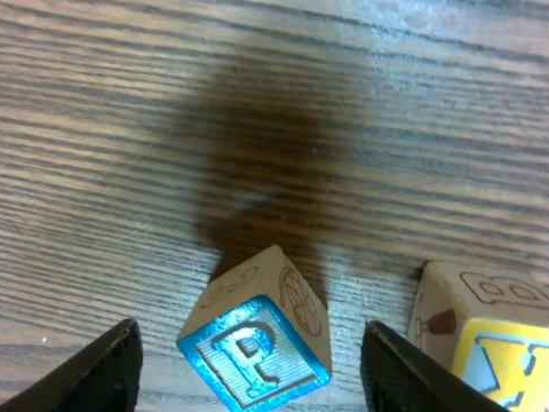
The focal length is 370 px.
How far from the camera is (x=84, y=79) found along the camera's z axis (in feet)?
0.351

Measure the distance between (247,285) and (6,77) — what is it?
0.323 ft

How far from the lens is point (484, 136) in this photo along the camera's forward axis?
4.01 inches

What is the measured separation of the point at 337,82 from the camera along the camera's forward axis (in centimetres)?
10.1

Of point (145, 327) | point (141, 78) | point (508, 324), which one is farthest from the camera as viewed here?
point (145, 327)

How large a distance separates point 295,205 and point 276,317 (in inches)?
1.47

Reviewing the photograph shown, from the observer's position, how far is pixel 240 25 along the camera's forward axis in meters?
0.099

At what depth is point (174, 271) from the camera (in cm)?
12.2

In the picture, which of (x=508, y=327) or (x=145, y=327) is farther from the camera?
(x=145, y=327)

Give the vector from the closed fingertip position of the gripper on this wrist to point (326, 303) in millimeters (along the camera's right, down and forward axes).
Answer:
(23, -3, 25)

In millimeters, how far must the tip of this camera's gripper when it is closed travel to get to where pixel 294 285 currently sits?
20

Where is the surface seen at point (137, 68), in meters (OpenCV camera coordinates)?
(-0.040, -0.040, 0.105)

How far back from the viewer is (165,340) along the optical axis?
130 mm

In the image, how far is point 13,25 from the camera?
0.343ft

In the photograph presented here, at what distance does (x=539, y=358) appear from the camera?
8.4 centimetres

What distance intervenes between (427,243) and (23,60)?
0.133 m

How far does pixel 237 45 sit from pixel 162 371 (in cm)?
11.5

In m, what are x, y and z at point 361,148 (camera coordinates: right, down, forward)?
(0.024, -0.016, 0.106)

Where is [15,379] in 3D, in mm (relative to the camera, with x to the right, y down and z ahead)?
(-106, 71, 144)

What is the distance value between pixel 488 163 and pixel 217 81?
3.05 inches

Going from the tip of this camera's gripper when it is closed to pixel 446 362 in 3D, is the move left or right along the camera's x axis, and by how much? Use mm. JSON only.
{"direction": "right", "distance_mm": 47}

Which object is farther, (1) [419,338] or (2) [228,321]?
(1) [419,338]

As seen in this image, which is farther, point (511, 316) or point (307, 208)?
point (307, 208)

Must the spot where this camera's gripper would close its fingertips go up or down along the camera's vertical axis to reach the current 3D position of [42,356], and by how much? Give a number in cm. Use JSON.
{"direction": "down", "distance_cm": 2.5}

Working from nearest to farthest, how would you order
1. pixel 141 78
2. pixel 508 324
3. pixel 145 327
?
pixel 508 324 → pixel 141 78 → pixel 145 327

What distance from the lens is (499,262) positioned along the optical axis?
111 millimetres

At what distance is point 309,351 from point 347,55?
0.075 metres
